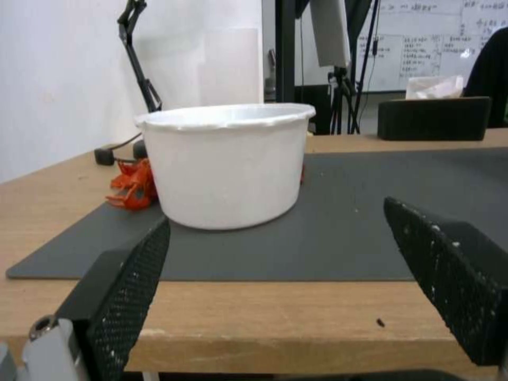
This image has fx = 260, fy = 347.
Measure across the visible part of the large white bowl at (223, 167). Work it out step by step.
Physical size: about 17.0 cm
Edge pixels: (153, 171), (301, 163)
Apparent size = sqrt((301 - 153)^2 + (171 - 163)^2) = 148 px
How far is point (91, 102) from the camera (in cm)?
77.9
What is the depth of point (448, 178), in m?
0.403
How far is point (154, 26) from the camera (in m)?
0.732
